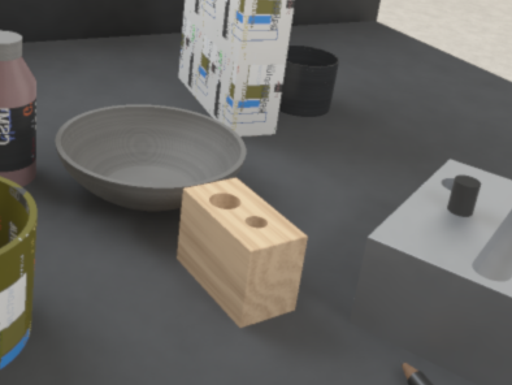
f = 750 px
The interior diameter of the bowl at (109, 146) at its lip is 136 millimetres.
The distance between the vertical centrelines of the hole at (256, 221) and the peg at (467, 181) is 132 millimetres.
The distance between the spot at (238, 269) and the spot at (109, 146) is 211 millimetres.
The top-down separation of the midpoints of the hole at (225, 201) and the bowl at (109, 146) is 114 millimetres.
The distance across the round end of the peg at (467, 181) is 16 millimetres.
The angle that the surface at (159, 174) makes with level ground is 0°.
